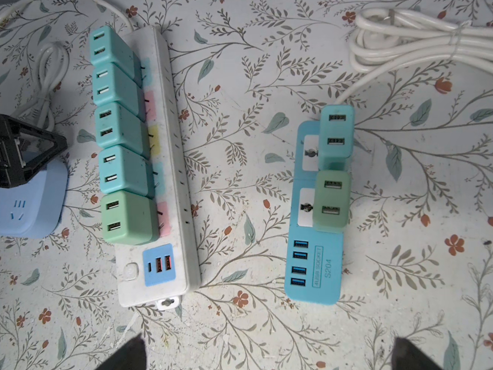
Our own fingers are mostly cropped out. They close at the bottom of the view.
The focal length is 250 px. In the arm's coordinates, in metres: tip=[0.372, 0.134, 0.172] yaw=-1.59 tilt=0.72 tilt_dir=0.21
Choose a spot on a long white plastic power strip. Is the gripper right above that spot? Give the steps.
Long white plastic power strip: at (176, 144)
Going straight down, the gripper lands at: (298, 300)
Error right in the picture ≈ -0.131 m
Error up in the picture ≈ 0.158 m
Picture right, in the arm's axes = (cos(yaw), sin(yaw)) = (cos(-1.59), sin(-1.59)) = (-0.019, -1.000)
Picture up, in the arm's axes = (-sin(yaw), cos(yaw)) = (1.000, -0.019)
Move = error right * picture right + error up * picture up = -0.131 * (-0.019, -1.000) + 0.158 * (1.000, -0.019) = (0.160, 0.128) m
Target = tip + move = (0.372, 0.134) + (0.160, 0.128) = (0.532, 0.262) m
Distance to move = sqrt(0.160^2 + 0.128^2) = 0.205 m
Lined up (within 0.02 m)? 0.205 >= 0.02, so no
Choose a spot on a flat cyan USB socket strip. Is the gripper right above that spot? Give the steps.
Flat cyan USB socket strip: at (327, 269)
Going straight down, the gripper lands at: (298, 300)
Error right in the picture ≈ 0.029 m
Error up in the picture ≈ 0.028 m
Picture right, in the arm's axes = (cos(yaw), sin(yaw)) = (cos(-1.59), sin(-1.59)) = (-0.019, -1.000)
Picture up, in the arm's axes = (-sin(yaw), cos(yaw)) = (1.000, -0.019)
Move = error right * picture right + error up * picture up = 0.029 * (-0.019, -1.000) + 0.028 * (1.000, -0.019) = (0.027, -0.030) m
Target = tip + move = (0.372, 0.134) + (0.027, -0.030) = (0.399, 0.104) m
Distance to move = sqrt(0.027^2 + (-0.030)^2) = 0.040 m
Lined up (within 0.02 m)? 0.040 >= 0.02, so no
